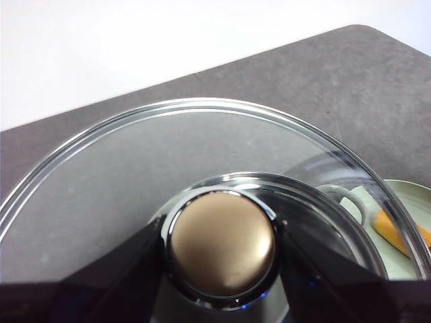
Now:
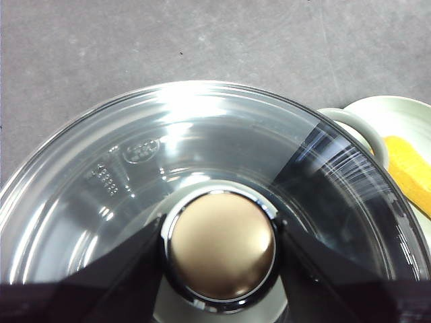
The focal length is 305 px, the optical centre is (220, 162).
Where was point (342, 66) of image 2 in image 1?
hidden
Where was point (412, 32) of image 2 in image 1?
[412, 132]
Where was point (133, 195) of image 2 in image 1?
hidden
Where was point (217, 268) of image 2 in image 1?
moved
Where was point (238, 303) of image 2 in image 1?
moved
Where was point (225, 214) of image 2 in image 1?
moved
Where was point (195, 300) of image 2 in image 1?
moved
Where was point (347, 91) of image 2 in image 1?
hidden
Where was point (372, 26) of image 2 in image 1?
[378, 130]
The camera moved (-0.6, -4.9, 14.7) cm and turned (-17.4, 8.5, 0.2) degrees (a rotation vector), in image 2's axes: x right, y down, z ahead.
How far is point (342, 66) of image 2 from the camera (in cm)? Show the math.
Match in image 1: hidden, so can't triangulate
Estimated depth ≈ 43.2 cm
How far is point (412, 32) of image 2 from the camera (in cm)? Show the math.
Match in image 1: (412, 132)
Lens distortion: small
Corrected for the turn = (412, 132) rotated by (17.4, -8.5, -0.2) degrees = (365, 38)
Parallax in x = 365 - 412 = -47 px
Pixels from centre = 365 - 220 = 145 px
Depth = (focal length · move right - pixels from centre · move ahead) / parallax = (305 · (-0.6) - 145 · 14.7) / (-47) = (-183 - 2131.5) / (-47) = -2314.5 / (-47) = 49.2 cm
